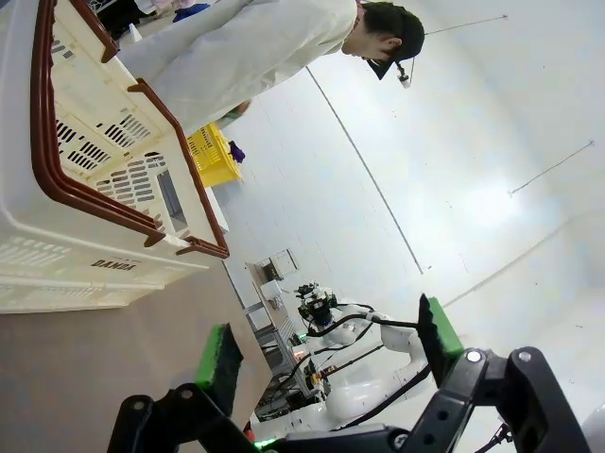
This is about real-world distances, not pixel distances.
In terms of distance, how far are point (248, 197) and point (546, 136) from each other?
4.311 meters

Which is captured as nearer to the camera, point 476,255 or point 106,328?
point 106,328

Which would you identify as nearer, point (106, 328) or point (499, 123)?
point (106, 328)

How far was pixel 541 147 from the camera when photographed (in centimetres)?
404.6

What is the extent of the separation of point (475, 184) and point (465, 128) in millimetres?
804

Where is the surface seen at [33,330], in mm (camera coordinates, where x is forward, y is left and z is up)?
(281, 294, -108)

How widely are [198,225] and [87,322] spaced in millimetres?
219

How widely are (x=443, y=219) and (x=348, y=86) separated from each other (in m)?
2.229

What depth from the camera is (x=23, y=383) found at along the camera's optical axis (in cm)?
23.0

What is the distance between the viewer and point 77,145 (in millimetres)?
440

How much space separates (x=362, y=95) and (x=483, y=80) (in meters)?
1.942

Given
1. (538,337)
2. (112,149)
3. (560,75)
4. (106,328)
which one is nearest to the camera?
(106,328)

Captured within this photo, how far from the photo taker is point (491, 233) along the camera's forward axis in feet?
13.867

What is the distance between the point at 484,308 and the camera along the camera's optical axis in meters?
4.196

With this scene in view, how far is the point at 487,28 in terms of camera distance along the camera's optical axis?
3826mm

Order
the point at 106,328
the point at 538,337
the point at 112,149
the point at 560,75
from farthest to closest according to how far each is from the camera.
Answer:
the point at 538,337 → the point at 560,75 → the point at 112,149 → the point at 106,328

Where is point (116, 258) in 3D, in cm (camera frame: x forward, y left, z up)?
(27.9, 16.8, -2.3)

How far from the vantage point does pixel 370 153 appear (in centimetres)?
436.9

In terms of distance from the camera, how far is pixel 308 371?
9.278 ft

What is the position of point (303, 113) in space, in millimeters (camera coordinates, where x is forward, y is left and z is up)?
(4455, -15, 1604)

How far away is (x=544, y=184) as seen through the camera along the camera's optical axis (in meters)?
4.176

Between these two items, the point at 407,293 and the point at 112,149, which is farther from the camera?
the point at 407,293

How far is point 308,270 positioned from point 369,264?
0.780 meters
